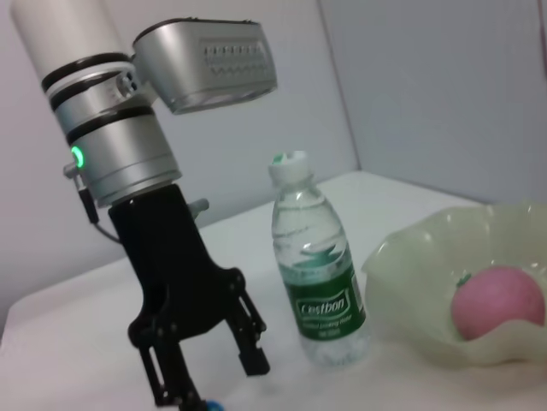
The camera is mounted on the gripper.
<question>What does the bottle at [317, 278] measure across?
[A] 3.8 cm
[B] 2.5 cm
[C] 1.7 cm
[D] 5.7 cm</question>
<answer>D</answer>
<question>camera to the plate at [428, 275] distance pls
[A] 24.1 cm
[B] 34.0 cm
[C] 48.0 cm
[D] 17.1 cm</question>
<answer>C</answer>
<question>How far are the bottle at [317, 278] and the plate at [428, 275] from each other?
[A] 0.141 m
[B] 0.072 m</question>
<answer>A</answer>
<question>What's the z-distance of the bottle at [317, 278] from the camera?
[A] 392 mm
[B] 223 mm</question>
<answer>A</answer>
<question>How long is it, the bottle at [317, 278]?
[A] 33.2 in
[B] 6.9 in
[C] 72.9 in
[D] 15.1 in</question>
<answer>B</answer>
